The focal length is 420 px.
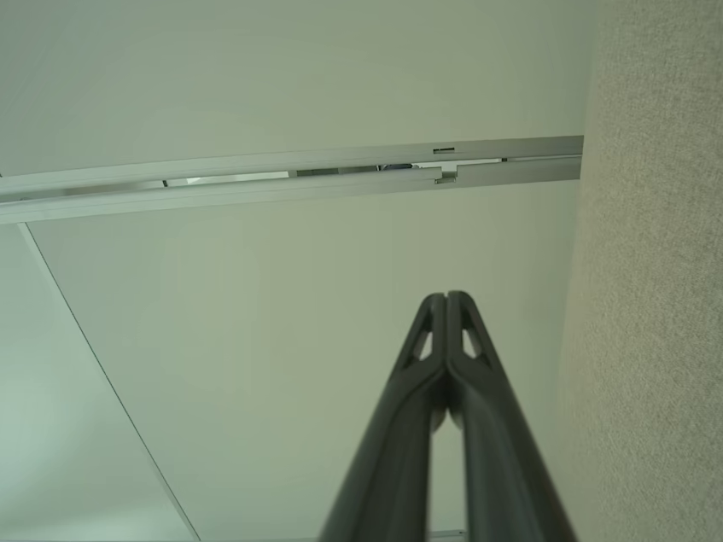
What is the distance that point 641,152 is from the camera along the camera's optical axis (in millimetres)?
206

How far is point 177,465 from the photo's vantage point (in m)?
0.940

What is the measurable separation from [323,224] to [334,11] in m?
0.300

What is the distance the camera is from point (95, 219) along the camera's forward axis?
2.322ft

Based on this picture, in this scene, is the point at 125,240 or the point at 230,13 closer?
the point at 230,13

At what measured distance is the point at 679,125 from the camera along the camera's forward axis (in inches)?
6.73

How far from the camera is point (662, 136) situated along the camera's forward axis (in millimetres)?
185

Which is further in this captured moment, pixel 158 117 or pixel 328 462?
pixel 328 462

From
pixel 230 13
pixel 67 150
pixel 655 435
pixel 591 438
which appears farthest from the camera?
pixel 67 150

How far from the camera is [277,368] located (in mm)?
808

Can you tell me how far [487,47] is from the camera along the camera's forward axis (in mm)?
559

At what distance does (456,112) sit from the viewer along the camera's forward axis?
603mm

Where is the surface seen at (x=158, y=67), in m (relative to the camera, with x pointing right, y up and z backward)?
(-0.277, 0.282, -0.623)

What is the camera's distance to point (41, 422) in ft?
2.849

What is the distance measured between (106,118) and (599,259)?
0.695 m

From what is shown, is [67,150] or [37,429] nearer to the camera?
[67,150]

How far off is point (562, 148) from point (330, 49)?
36.7cm

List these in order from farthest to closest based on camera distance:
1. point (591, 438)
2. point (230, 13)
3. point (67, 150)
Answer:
1. point (67, 150)
2. point (230, 13)
3. point (591, 438)

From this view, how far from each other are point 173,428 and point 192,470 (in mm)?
121

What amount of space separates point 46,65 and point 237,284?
0.398 metres

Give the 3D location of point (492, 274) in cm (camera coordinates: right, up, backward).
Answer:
(22.5, -0.6, -69.9)

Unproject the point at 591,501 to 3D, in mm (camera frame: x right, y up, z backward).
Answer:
(179, -183, -303)

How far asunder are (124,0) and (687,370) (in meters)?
0.738
